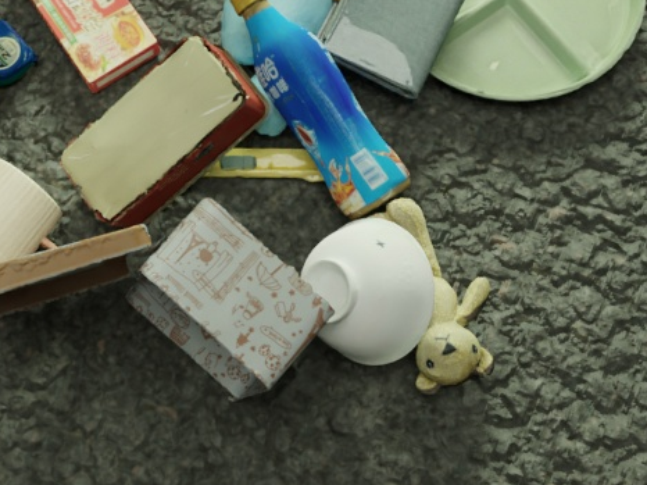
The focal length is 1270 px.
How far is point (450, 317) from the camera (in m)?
0.996
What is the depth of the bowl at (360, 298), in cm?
100.8
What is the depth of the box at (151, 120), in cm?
108.1
